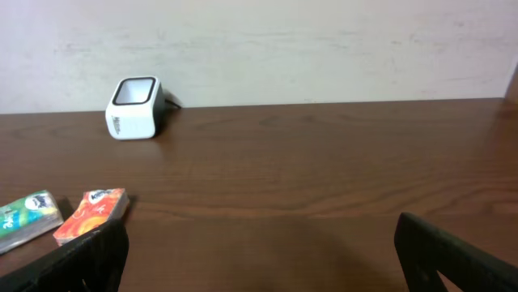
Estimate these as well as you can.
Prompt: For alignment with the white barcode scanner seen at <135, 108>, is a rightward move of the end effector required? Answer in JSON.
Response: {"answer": false}

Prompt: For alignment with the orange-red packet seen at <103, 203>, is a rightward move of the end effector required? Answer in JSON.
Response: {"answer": false}

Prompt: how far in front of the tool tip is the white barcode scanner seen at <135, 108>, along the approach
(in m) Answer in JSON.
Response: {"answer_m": 0.38}

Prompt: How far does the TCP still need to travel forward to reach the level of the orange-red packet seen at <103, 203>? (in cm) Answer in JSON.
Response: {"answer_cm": 18}

